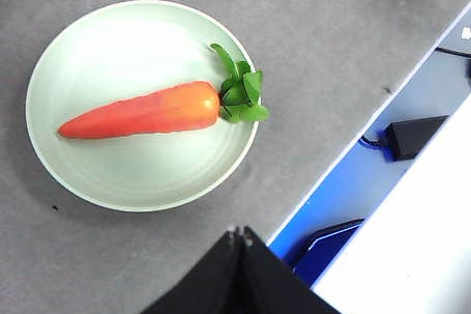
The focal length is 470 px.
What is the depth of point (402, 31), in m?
0.473
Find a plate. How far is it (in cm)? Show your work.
Position in the image: (139, 48)
Edge pixels: (141, 1), (141, 210)
Apparent span = 210 − 1 = 209 px
Actual span ≈ 19.5 cm
Depth = focal length × actual span / apparent span = 470 × 19.5 / 209 = 43.9 cm
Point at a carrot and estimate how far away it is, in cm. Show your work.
Position in the image: (186, 106)
Edge pixels: (63, 123), (219, 101)
Apparent span = √((219 − 63)² + (123 − 101)²) = 158 px
Actual span ≈ 13.5 cm
Depth = focal length × actual span / apparent span = 470 × 13.5 / 158 = 40.2 cm
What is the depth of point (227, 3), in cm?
47.6
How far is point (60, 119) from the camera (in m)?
0.413
